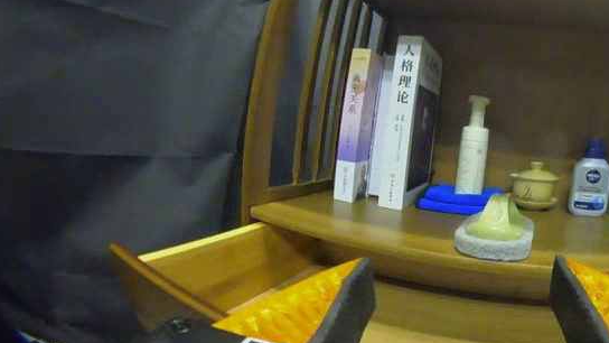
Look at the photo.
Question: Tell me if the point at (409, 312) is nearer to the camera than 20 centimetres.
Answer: No

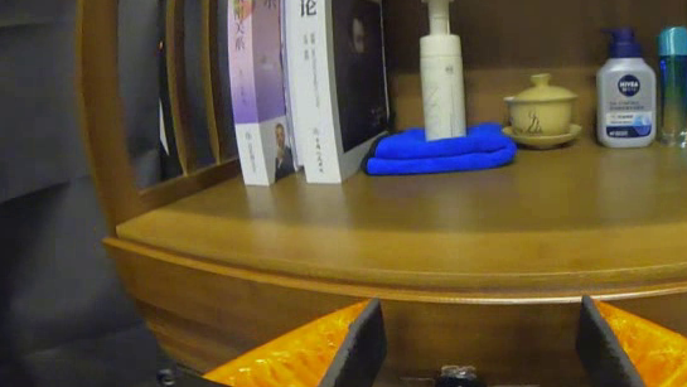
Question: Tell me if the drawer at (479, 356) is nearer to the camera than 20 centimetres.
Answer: Yes

